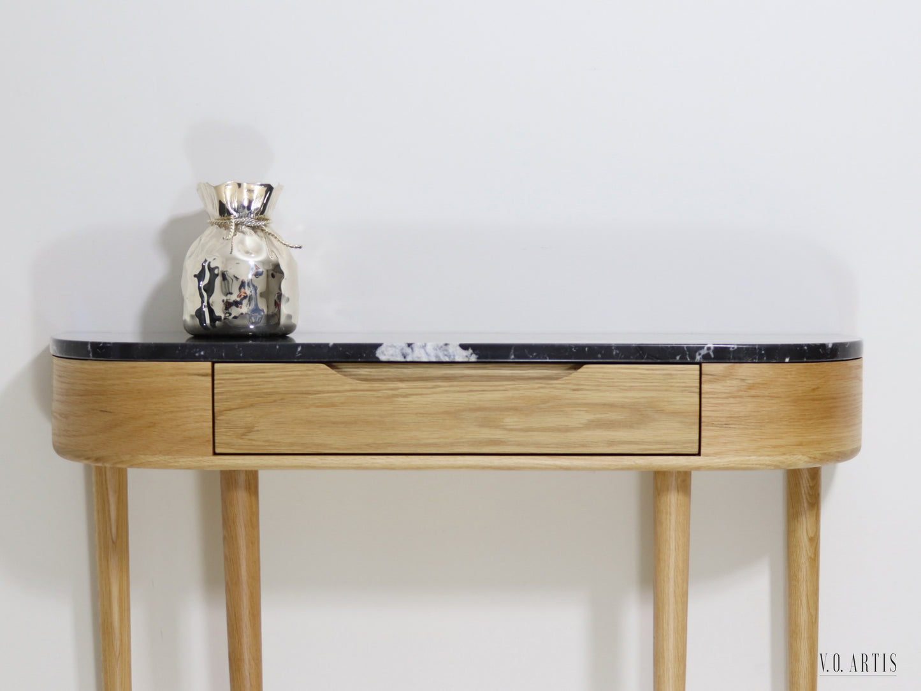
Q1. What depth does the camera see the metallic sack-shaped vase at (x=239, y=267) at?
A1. 1.53 m

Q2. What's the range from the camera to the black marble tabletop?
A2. 1.40 m

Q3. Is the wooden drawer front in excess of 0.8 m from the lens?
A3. Yes

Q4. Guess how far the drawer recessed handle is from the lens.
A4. 1.40 m

